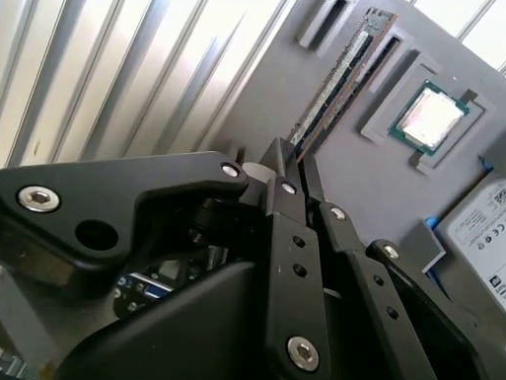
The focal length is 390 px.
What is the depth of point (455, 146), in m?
0.248
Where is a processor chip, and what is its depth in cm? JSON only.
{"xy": [429, 116], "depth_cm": 23.8}
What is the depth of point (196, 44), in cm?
23.1
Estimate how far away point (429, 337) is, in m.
0.097
